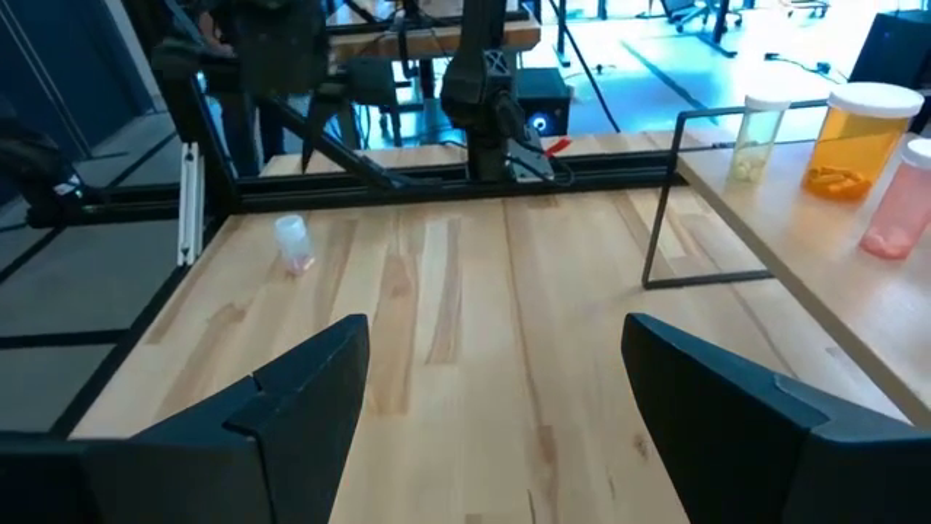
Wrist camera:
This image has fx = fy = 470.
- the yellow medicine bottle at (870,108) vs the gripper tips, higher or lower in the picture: Higher
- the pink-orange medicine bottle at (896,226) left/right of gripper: Right
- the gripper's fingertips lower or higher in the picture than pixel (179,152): Lower
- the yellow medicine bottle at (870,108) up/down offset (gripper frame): Up: 4.1 centimetres
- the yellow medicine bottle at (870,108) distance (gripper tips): 29.9 centimetres
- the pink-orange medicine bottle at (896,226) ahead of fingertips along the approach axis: 14.8 centimetres
